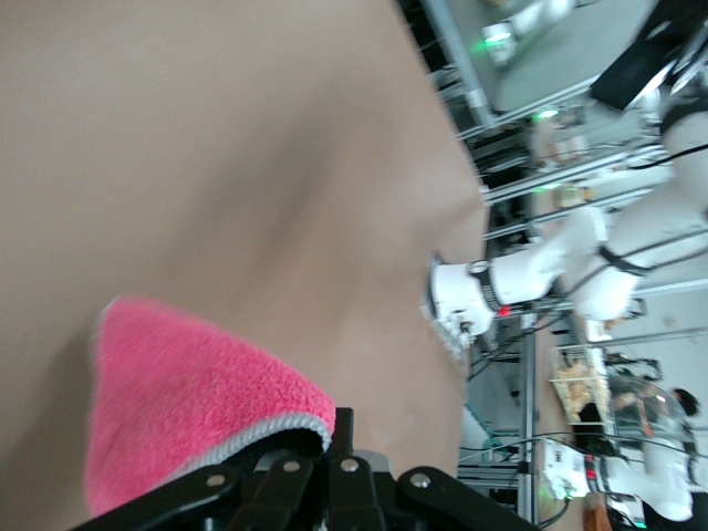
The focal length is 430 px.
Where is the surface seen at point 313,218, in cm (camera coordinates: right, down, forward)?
(-7.4, -8.8, 72.9)

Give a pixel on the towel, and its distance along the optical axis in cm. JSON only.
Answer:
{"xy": [189, 410], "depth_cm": 17.3}

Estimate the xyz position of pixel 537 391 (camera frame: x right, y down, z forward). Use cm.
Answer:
(70.2, 47.1, 166.6)

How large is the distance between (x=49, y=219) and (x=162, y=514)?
1.316 feet

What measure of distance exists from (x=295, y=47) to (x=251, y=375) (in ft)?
2.58

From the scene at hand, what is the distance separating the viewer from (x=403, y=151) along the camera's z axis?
1109mm

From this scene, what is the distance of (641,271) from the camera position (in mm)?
747

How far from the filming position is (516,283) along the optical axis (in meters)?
0.95

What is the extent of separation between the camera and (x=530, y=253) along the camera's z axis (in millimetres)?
953

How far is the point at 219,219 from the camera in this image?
562 millimetres

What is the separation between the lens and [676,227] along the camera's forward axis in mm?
659

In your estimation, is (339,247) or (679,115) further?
(339,247)

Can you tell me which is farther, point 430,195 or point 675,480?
point 675,480

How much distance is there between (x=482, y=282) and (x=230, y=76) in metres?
0.68

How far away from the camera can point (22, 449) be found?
0.34 meters

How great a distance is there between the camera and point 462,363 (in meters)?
1.11

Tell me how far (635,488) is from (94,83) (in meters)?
1.74

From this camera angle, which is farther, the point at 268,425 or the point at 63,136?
the point at 63,136
